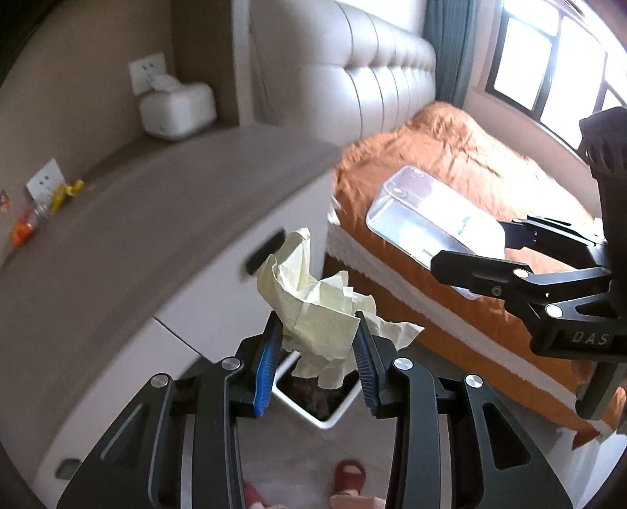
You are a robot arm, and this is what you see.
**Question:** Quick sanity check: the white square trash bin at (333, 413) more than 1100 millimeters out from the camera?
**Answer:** No

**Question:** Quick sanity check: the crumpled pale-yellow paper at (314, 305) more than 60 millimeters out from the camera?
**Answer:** Yes

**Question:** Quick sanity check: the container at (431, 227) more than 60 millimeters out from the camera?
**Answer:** Yes

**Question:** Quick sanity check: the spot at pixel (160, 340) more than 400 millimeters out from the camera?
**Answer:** No

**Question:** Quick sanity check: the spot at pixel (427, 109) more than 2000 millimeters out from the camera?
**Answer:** No

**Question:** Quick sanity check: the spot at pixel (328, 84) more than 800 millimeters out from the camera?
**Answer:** No

